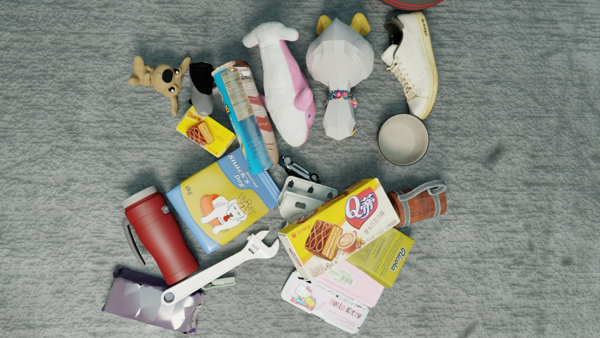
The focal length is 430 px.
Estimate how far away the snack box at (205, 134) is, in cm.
91.5
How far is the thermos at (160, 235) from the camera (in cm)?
90.7
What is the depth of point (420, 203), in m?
0.90
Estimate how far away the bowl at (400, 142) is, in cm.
96.1
